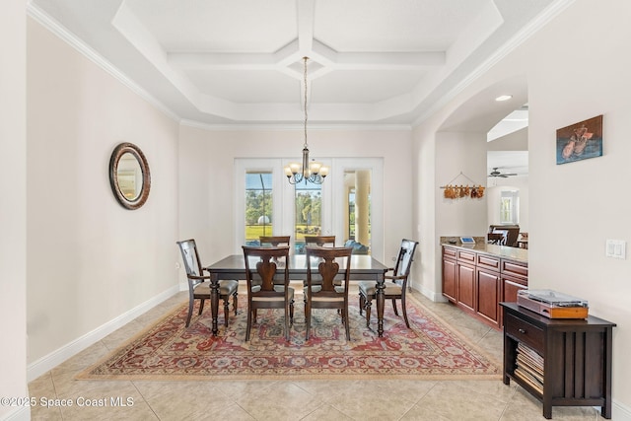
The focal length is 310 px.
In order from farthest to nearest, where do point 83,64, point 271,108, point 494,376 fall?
point 271,108, point 83,64, point 494,376

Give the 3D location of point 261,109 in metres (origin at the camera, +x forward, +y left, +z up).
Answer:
(5.36, 0.94, 1.75)

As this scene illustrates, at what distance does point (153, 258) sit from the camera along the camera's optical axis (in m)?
4.33

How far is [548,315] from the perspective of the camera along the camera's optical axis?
6.59 feet

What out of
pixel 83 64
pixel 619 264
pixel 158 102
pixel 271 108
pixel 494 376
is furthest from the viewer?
pixel 271 108

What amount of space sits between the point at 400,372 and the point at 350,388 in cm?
50

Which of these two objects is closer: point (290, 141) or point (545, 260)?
point (545, 260)

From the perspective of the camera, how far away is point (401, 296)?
3490 mm

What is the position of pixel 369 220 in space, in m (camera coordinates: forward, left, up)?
(5.71, -1.00, -0.18)

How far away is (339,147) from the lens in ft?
18.4

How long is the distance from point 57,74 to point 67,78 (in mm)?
110

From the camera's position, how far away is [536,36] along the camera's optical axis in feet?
8.59

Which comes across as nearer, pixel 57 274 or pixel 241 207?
pixel 57 274

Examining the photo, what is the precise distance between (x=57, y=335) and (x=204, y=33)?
319 centimetres

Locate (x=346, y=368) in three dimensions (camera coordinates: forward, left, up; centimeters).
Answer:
(258, -26, -132)

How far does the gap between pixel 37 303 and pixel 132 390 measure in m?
1.09

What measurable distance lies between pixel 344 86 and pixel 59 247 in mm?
3938

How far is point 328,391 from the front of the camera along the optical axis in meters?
2.26

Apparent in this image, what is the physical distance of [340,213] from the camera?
5.70 m

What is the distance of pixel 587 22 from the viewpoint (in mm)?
2148

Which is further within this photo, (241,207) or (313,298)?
(241,207)

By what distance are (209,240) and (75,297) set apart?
262 cm

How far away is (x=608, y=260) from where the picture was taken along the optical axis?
78.5 inches
